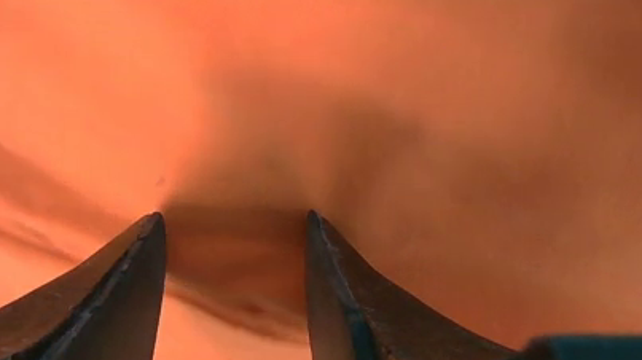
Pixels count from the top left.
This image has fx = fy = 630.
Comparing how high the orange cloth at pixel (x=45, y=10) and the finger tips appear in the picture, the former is higher.
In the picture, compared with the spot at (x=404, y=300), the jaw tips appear higher.
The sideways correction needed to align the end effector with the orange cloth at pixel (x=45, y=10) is 4.0 centimetres left.
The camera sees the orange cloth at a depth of 13.6 centimetres.
